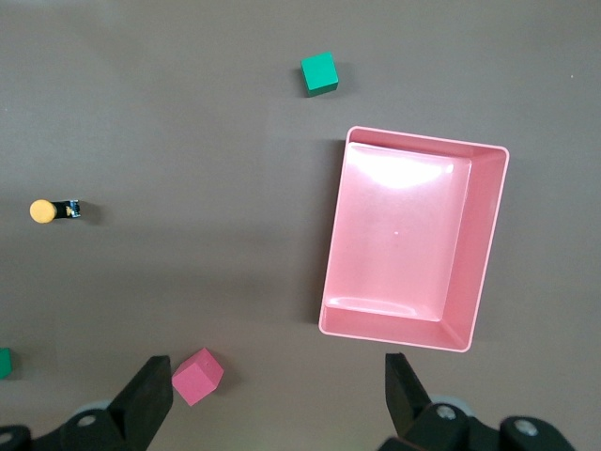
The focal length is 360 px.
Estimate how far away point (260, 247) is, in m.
0.655
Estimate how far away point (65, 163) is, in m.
0.644
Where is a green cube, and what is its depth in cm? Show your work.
Location: (317, 68)
Edge pixels: (304, 78), (336, 70)
Size in the image = √((336 − 304)² + (78 − 70)²) = 33 px
Real size ≈ 5.1 cm
Depth = focal length × real size ÷ size in the image = 360 × 5.1 ÷ 33 = 55.6 cm
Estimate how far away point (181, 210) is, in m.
0.650
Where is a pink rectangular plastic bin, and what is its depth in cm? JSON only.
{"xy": [420, 196], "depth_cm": 63.6}
